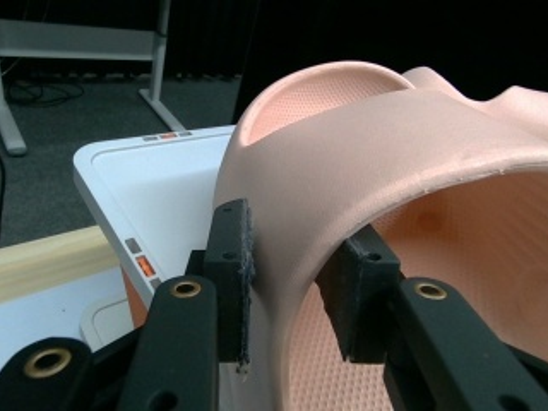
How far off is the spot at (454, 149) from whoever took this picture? 86 mm
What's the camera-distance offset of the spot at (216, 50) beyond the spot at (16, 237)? 1268 mm
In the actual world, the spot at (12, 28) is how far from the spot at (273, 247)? 1919 mm
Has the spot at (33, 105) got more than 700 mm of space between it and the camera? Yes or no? yes
